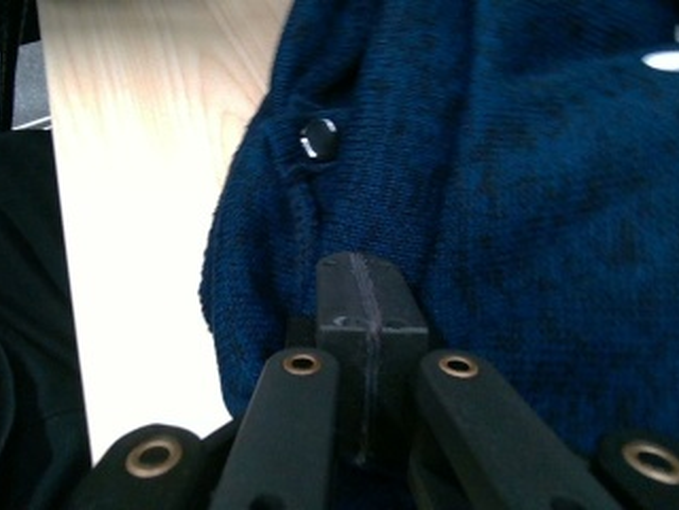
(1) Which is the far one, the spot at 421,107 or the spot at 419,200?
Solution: spot at 421,107
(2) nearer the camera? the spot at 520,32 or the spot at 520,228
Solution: spot at 520,228
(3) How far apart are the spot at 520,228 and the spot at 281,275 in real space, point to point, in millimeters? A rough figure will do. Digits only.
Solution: 61
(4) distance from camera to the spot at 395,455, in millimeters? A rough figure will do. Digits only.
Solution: 83
